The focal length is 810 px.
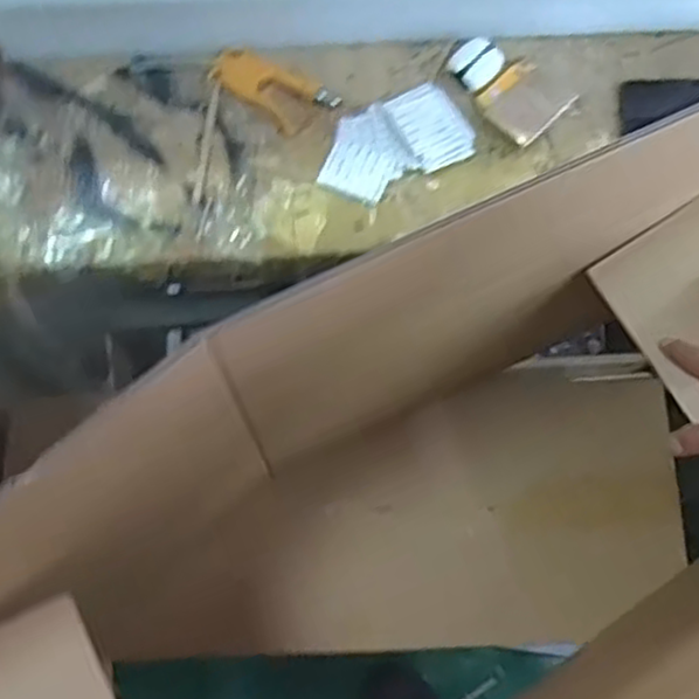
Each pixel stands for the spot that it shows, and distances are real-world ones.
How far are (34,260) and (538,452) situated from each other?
0.62m

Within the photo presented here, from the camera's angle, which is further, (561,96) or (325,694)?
(325,694)

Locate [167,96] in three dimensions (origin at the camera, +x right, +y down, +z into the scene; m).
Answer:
(-0.198, -0.275, 0.893)

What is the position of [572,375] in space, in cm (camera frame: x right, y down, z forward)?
(27.3, 3.2, 99.4)

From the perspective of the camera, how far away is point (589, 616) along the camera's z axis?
977 mm

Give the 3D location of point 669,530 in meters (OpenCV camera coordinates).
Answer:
(0.378, 0.213, 0.954)

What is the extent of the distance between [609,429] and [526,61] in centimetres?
44.0

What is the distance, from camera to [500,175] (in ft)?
2.83

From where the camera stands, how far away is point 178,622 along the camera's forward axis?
33.56 inches

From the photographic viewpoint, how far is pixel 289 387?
69.8 centimetres

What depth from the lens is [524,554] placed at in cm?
100.6

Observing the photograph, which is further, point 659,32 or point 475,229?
point 659,32

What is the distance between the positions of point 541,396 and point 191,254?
466 mm

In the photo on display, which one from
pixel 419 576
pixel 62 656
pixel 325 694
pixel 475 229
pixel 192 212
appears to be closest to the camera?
pixel 62 656

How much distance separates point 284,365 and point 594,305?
0.919 ft

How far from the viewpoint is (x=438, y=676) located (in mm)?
1449

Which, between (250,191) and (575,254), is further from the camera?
(250,191)

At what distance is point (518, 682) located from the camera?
4.789ft

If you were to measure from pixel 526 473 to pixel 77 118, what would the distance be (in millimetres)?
670

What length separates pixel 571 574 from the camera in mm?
992

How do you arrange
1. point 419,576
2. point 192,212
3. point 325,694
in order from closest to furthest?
point 192,212 < point 419,576 < point 325,694

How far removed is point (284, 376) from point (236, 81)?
379 millimetres

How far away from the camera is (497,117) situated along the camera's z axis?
87.5cm
